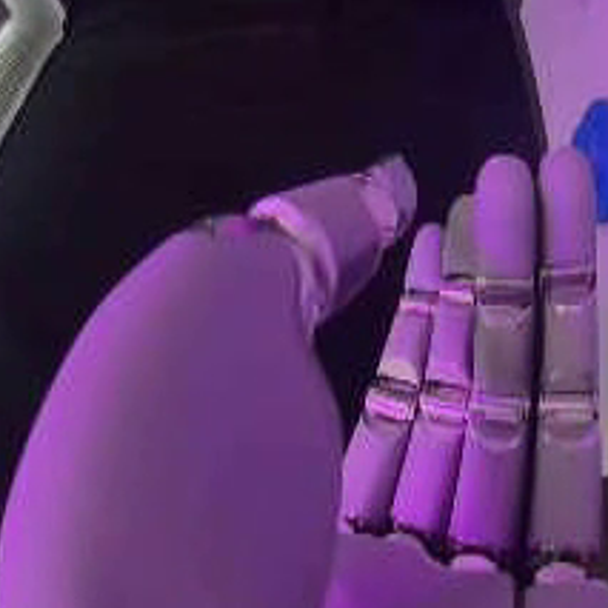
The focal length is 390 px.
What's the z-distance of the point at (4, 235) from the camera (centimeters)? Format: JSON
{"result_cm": 88.3}

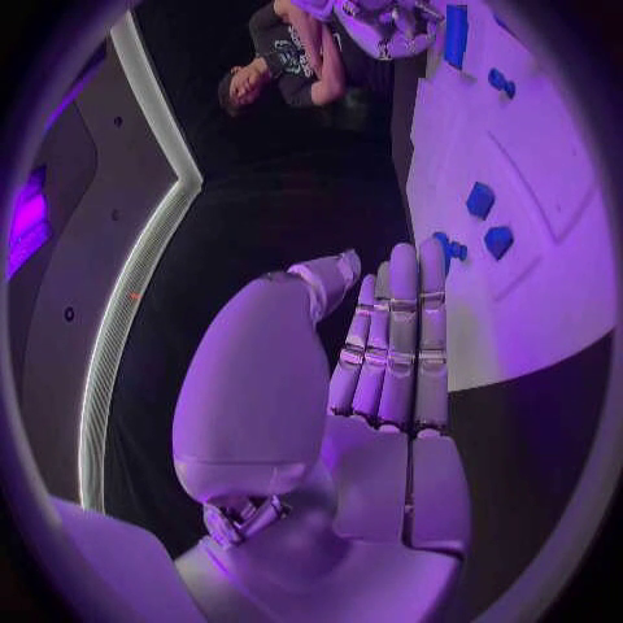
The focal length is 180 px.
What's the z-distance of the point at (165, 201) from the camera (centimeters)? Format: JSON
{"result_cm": 92.4}

